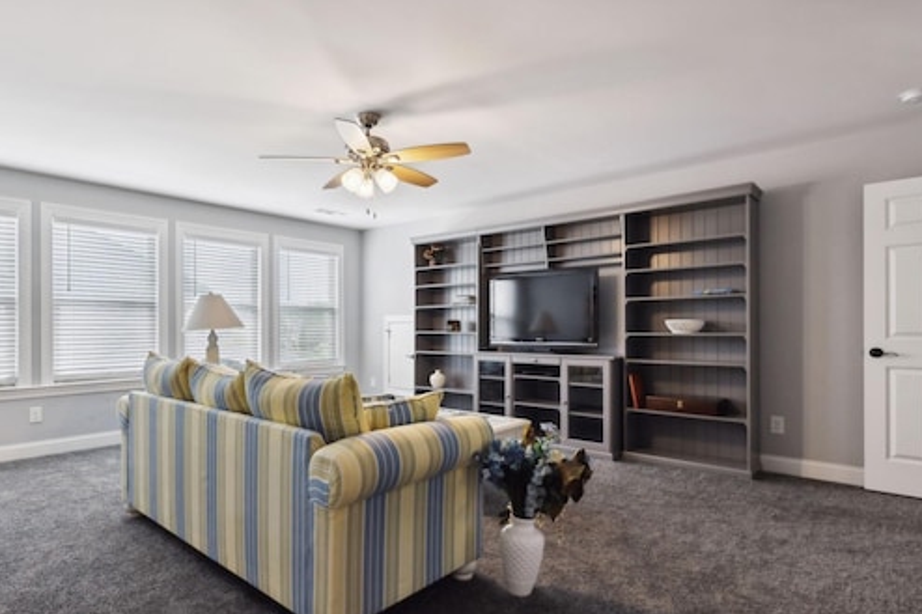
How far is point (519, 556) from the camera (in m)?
2.186
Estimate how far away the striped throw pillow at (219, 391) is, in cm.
247.9
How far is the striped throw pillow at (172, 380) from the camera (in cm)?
282.5
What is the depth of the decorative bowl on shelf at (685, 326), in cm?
427.7
